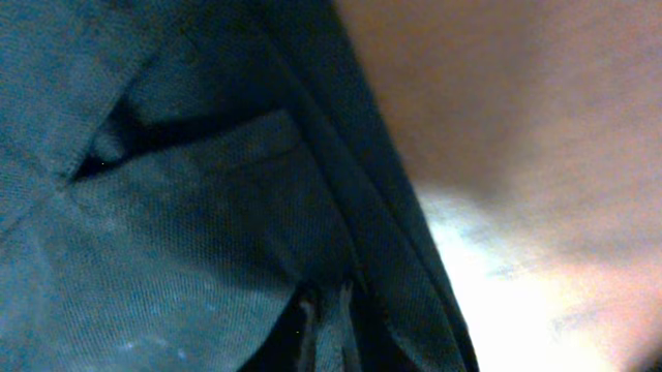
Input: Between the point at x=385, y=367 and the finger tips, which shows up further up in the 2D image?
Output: the finger tips
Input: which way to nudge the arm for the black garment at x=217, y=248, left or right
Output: left
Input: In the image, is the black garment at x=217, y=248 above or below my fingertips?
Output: above
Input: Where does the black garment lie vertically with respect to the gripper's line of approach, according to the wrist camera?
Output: 2.1 cm up
